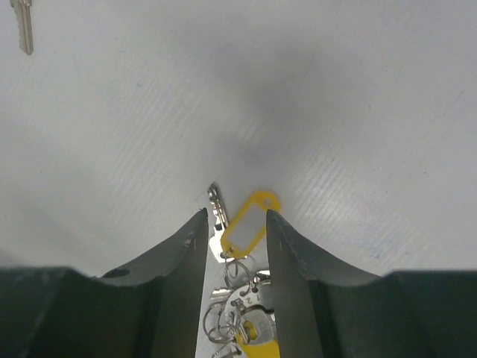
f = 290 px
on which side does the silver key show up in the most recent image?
left
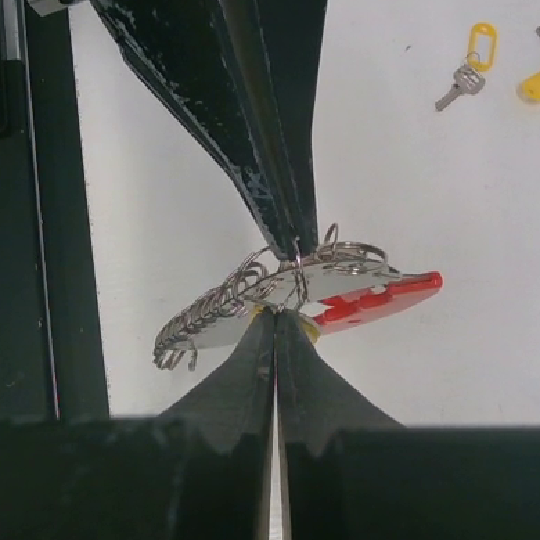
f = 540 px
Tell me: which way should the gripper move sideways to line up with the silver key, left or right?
right
